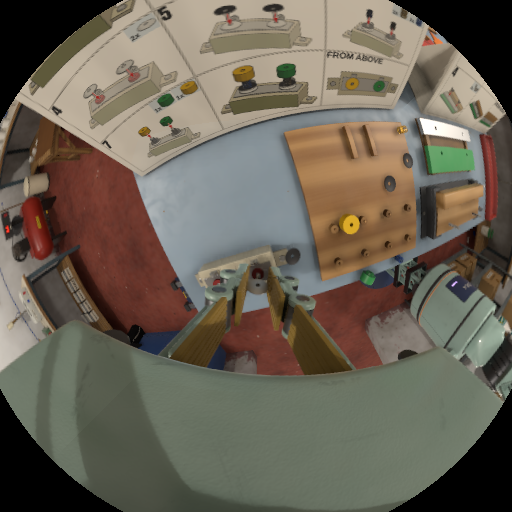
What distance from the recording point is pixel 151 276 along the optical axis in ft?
4.27

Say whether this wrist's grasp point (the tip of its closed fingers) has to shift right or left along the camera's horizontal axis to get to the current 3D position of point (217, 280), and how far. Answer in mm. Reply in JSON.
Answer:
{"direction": "left", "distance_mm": 57}

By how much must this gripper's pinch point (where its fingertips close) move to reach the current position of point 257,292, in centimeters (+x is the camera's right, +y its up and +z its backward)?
(-0.1, -1.0, 0.2)

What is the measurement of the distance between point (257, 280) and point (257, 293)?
0.02 meters

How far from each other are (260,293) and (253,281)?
1.9 centimetres

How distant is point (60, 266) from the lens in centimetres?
108.6

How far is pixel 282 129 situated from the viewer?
186 millimetres

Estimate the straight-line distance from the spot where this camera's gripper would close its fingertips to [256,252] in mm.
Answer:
55

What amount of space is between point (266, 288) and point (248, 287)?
21 millimetres

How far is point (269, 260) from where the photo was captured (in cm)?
23.0

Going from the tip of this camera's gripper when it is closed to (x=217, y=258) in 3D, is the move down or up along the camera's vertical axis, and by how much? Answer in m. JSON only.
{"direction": "up", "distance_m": 0.028}

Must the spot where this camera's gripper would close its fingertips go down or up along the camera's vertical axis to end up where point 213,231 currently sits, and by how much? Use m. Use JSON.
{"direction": "up", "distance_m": 0.068}

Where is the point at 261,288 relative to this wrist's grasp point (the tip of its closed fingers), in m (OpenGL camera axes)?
(0.004, -0.006, -0.003)

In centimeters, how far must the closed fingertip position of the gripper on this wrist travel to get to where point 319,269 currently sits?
12.1

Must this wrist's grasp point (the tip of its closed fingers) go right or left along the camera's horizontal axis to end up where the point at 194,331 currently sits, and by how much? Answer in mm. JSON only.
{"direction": "left", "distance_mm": 31}

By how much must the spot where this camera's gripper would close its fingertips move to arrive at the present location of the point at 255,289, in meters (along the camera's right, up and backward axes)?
(-0.003, -0.007, 0.000)

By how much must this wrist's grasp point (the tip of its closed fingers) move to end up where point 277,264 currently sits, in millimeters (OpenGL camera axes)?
(30, 19, -63)

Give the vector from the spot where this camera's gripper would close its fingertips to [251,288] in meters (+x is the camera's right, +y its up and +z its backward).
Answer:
(-0.008, -0.006, -0.001)

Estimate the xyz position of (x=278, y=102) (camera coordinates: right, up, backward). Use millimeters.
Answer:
(27, 185, -150)

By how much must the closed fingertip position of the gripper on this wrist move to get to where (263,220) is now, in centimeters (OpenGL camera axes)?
(0.8, 8.1, -4.2)
